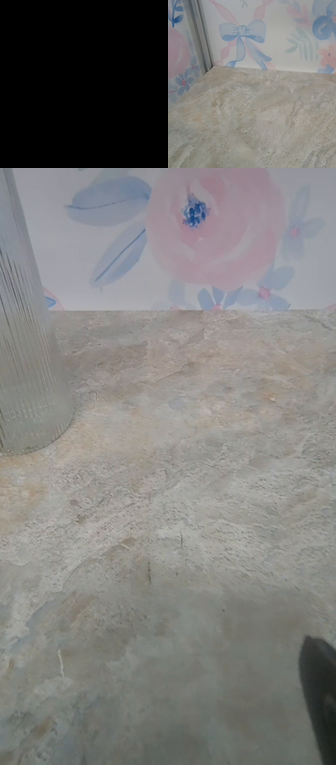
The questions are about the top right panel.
From the lens, the spot at pixel (298,9) is about 42.2 cm away.
The distance from the camera to the spot at pixel (251,81) comes out to 43.9 cm.
Of the pair the spot at pixel (288,101) and the spot at pixel (256,33), the one farther out is the spot at pixel (256,33).
From the lens, the spot at pixel (182,100) is about 39.7 cm away.
Between the spot at pixel (206,103) and the spot at pixel (182,4), the lens is nearest to the spot at pixel (206,103).
The spot at pixel (206,103) and the spot at pixel (298,9) are 32.2 cm apart.
Taking depth into account, the spot at pixel (256,33) and the spot at pixel (288,101) are 23.4 cm apart.
The distance separating the spot at pixel (251,81) and the spot at pixel (182,100) is roughly 16.4 cm.
